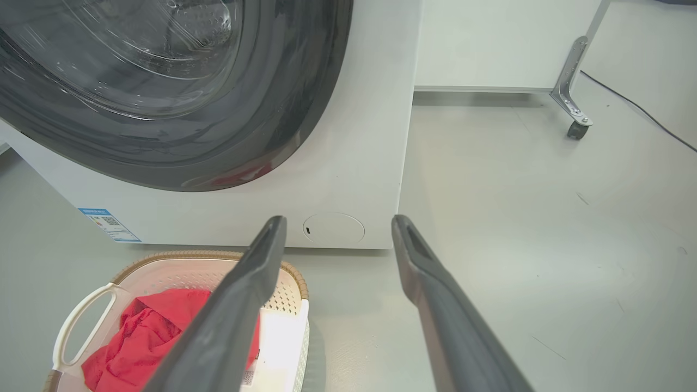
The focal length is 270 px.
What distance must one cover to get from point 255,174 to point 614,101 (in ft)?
4.448

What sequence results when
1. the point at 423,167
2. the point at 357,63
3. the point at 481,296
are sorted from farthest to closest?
the point at 423,167, the point at 481,296, the point at 357,63

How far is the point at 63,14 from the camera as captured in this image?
28.1 cm

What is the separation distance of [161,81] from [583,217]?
843 mm

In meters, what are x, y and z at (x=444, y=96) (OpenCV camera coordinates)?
(0.380, -0.475, 1.055)

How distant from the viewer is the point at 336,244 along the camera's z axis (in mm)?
513

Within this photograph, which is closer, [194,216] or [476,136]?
[194,216]

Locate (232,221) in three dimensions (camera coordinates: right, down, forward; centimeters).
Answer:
(-20.7, 0.9, 47.3)

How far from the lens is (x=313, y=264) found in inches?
21.85

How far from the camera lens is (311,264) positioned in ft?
1.821

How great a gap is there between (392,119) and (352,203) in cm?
15.1

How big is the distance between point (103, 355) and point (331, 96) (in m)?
0.437

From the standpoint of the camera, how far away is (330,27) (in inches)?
9.49

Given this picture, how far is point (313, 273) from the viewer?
1.778ft

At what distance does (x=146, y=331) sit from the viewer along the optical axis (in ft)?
1.116

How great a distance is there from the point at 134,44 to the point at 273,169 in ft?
0.707

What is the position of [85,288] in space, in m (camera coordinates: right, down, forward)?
(-0.548, 0.151, 0.534)

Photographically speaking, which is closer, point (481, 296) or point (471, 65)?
point (481, 296)

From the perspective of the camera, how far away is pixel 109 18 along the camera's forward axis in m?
0.288

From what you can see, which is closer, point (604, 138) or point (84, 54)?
point (84, 54)

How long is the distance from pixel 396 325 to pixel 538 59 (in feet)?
2.997

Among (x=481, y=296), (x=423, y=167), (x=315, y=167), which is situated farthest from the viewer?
(x=423, y=167)

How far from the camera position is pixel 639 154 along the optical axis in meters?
0.751
